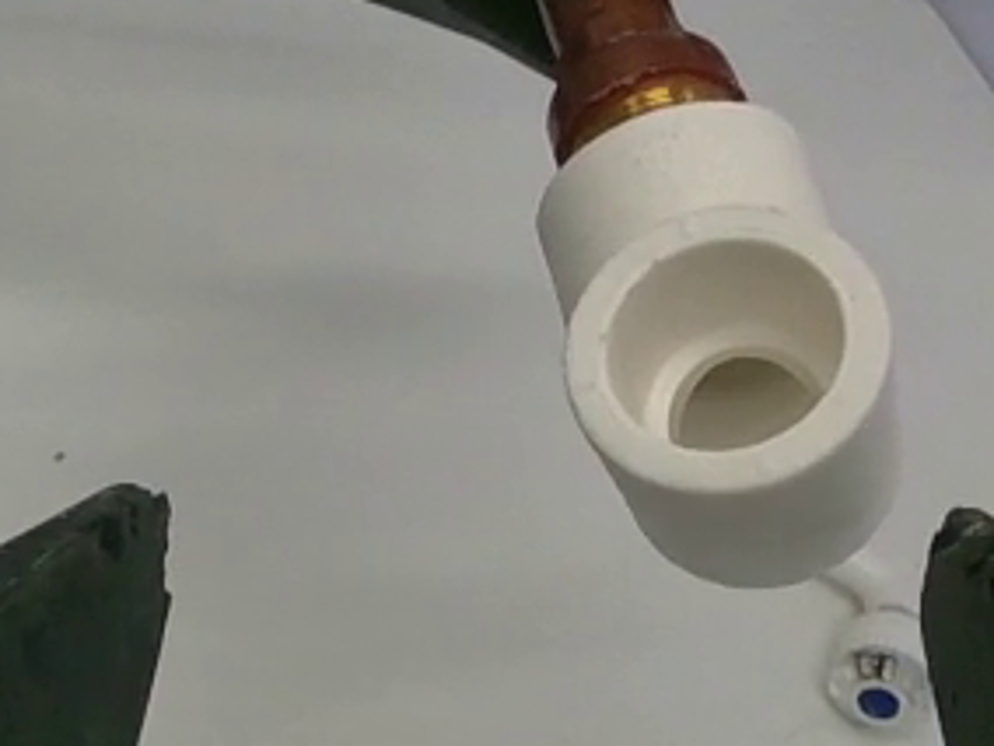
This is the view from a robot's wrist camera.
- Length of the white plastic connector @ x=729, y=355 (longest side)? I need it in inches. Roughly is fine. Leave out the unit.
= 2
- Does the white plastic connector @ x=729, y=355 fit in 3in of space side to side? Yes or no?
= yes
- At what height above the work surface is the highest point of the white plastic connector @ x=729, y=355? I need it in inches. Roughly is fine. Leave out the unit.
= 12
